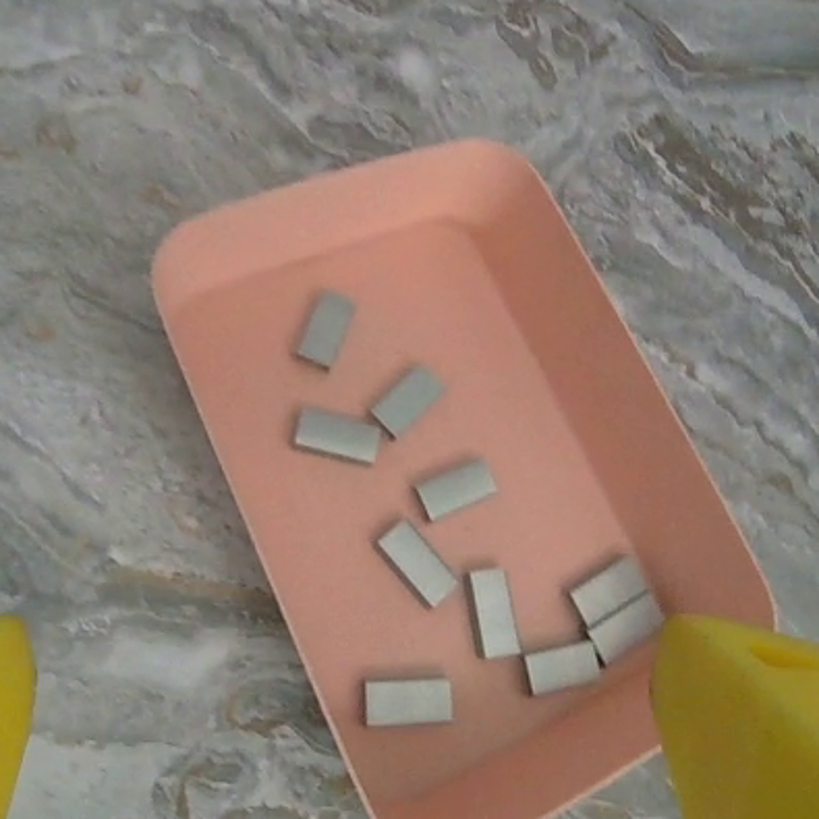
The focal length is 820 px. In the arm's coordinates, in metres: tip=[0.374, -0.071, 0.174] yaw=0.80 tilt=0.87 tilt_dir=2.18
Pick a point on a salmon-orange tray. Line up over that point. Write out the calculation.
Salmon-orange tray: at (239, 274)
Going straight down, the gripper lands at: (225, 687)
Error right in the image ≈ -0.002 m
Error up in the image ≈ 0.127 m
Image right, in the arm's axes = (cos(yaw), sin(yaw)) = (cos(0.80), sin(0.80)) = (0.697, 0.717)
Image up, in the arm's axes = (-sin(yaw), cos(yaw)) = (-0.717, 0.697)
Move = error right × image right + error up × image up = -0.002 × (0.697, 0.717) + 0.127 × (-0.717, 0.697) = (-0.092, 0.087) m
Target = tip + move = (0.374, -0.071) + (-0.092, 0.087) = (0.282, 0.016) m
Distance to move = √((-0.092)² + 0.087²) = 0.127 m
Lined up to begin with (within 0.02 m)? 0.127 ≥ 0.02, so no
